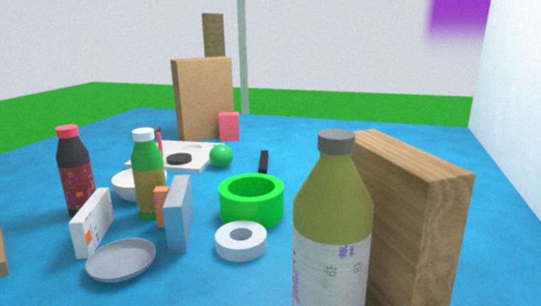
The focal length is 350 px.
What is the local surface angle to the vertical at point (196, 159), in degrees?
90
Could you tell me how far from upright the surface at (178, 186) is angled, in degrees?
90
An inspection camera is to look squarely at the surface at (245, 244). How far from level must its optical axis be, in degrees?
90
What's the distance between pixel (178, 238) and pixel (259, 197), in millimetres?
127
